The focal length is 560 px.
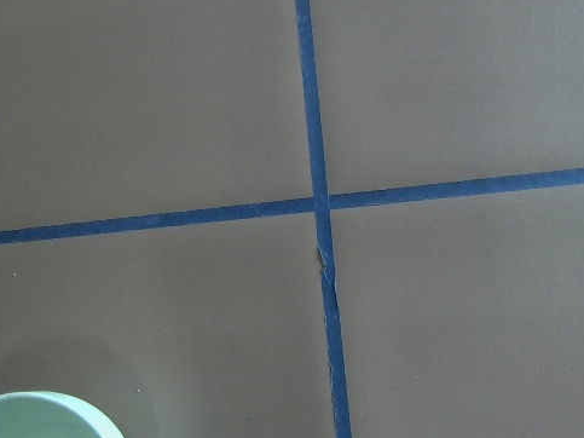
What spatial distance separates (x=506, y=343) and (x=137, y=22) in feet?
1.107

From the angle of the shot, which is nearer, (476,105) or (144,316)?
(476,105)

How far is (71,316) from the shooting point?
0.400m

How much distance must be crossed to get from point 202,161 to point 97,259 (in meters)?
0.103

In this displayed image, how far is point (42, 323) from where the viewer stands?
403mm

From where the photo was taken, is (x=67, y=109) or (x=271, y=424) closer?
(x=271, y=424)

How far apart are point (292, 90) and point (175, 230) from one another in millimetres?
128

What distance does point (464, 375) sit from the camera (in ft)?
1.194

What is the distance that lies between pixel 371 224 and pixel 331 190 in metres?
0.035

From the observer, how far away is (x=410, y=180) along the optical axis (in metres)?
0.373

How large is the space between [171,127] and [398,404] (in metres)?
0.244

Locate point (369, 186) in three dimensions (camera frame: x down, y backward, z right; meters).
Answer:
(-0.022, -0.377, 0.052)

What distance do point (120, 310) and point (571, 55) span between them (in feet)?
1.149

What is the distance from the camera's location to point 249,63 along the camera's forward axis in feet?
1.283

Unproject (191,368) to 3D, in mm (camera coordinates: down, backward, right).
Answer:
(103, -387, -69)

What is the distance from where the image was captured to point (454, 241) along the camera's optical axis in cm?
36.8

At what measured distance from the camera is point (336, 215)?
0.379 m

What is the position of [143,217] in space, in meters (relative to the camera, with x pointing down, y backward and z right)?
(-0.001, -0.396, -0.106)

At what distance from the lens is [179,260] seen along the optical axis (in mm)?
392

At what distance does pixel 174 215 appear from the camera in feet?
1.290

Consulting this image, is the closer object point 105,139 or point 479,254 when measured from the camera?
point 479,254
